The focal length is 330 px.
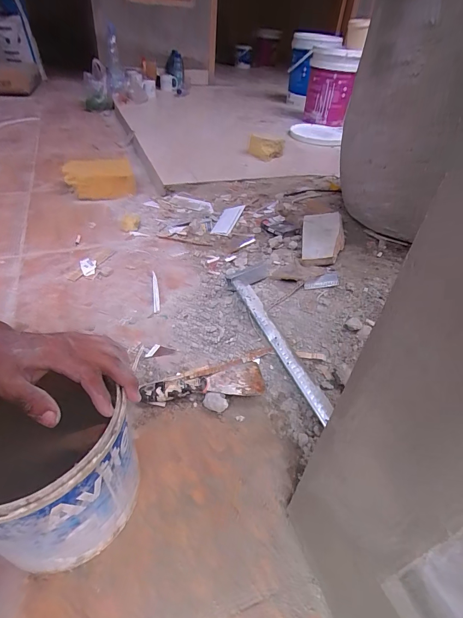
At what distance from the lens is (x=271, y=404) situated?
544 millimetres

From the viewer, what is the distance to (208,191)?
41.94 inches

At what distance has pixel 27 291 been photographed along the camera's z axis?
700mm

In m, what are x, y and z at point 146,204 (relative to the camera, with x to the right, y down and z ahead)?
(-0.262, -0.320, 1.015)

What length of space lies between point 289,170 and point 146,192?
0.514 meters

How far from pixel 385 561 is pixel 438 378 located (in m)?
0.175

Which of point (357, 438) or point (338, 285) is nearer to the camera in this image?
point (357, 438)

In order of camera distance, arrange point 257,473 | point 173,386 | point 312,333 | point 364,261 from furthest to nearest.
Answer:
point 364,261
point 312,333
point 173,386
point 257,473

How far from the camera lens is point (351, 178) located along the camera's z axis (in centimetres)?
80.7

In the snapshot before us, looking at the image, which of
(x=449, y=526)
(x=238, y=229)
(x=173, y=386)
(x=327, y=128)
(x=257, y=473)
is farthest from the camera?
(x=327, y=128)

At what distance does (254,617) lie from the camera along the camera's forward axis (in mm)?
356

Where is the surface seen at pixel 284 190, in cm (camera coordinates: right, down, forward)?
(17.2, -38.8, 108.2)

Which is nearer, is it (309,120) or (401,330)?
(401,330)

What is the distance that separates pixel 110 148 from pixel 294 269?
1.033 metres

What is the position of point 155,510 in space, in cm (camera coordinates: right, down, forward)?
(-9.7, 25.6, 42.1)

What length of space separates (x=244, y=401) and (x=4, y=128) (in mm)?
1524

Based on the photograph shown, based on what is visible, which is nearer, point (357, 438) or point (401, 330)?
point (401, 330)

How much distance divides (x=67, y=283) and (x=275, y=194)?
647mm

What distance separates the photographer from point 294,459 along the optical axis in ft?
1.578

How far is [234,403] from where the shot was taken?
541 millimetres

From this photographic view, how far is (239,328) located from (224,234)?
0.353 meters

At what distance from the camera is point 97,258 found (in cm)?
80.2

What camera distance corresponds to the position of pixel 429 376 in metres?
0.192
